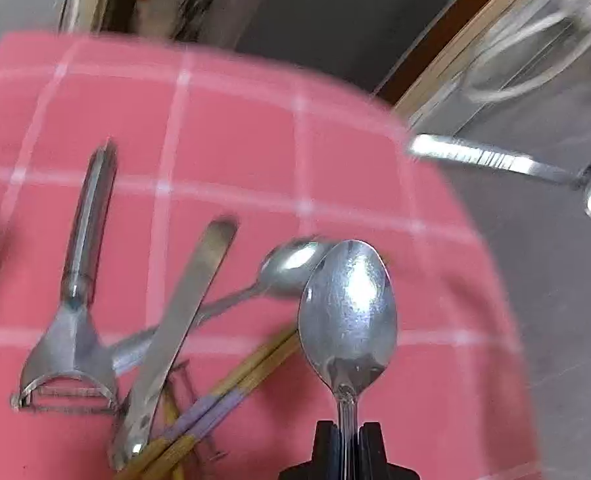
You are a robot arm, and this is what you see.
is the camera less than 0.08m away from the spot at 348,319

no

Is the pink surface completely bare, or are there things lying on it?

Things are lying on it

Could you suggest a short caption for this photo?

Kitchen utensils on a pink checked surface

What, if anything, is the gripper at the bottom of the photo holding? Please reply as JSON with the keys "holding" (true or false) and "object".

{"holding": true, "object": "metal spoon"}

